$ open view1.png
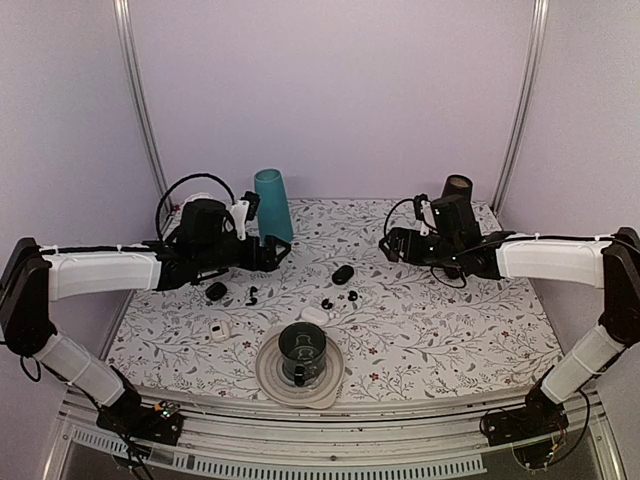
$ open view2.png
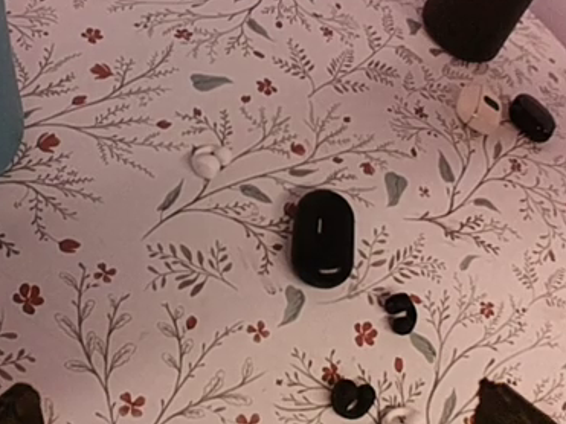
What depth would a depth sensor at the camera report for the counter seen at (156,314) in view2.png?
11 in
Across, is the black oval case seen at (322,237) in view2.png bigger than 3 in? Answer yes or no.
No
